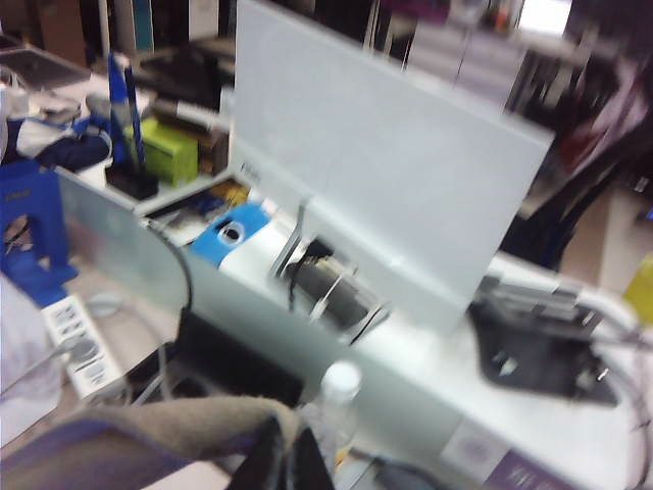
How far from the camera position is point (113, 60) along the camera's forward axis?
79.5cm

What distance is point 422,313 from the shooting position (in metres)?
0.699

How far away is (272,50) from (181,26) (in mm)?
4535

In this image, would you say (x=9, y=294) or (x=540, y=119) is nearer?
(x=9, y=294)

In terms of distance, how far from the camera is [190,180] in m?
1.010

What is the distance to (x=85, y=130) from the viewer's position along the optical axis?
1.073 metres

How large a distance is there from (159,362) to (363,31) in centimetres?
362.1

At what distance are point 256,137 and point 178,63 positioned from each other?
229.4 centimetres

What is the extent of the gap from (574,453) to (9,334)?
84.3 cm

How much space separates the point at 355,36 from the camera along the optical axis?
149.75 inches

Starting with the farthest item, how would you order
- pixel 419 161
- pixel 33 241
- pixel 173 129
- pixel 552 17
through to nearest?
pixel 552 17 → pixel 173 129 → pixel 33 241 → pixel 419 161

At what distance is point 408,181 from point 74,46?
3798 millimetres

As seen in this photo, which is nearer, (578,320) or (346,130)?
(346,130)

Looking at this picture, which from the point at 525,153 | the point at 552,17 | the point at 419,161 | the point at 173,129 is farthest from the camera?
the point at 552,17

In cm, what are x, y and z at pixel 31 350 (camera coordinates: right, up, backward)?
(-43.5, -15.5, -67.2)

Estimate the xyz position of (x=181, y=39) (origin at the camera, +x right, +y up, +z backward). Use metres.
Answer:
(-1.525, 2.056, -4.699)

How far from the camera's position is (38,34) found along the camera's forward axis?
322.0 centimetres

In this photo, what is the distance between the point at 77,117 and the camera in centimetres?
132.2

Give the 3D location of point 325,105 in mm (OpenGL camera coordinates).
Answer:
(-10, 206, -695)

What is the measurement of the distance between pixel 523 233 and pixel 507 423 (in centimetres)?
101.0

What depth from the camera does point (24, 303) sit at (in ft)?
2.319

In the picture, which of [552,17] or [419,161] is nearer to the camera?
[419,161]

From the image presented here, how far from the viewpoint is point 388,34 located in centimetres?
421.1
